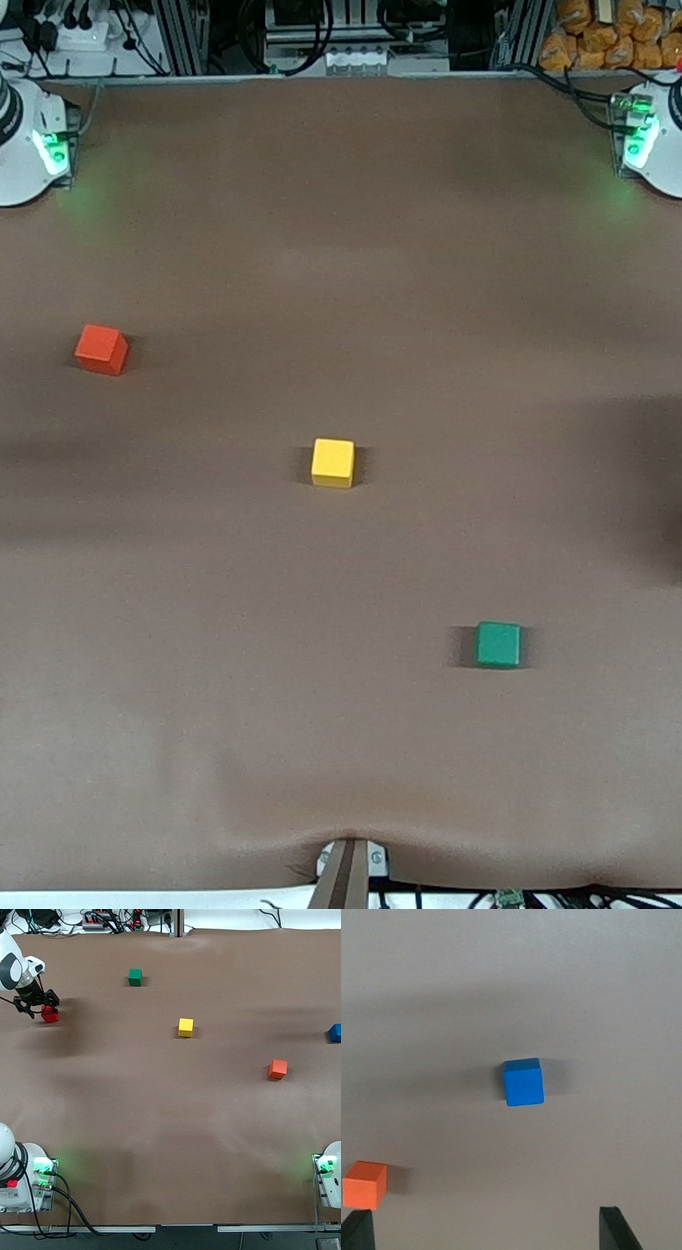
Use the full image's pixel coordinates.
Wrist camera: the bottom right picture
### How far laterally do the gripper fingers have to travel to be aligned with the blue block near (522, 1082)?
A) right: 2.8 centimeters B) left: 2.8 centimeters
A

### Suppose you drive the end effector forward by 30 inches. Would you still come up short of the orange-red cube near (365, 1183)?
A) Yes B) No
B

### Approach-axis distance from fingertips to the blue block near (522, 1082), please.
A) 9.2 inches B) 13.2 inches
B

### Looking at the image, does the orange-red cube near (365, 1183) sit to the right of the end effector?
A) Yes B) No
B

